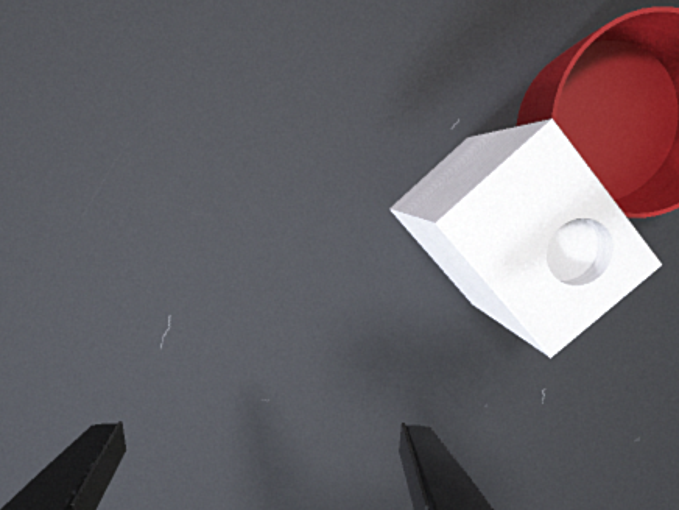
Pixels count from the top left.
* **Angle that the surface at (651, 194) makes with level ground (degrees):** 84
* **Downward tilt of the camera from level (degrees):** 79
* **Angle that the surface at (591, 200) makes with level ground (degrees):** 0
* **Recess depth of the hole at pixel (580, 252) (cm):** 0.8
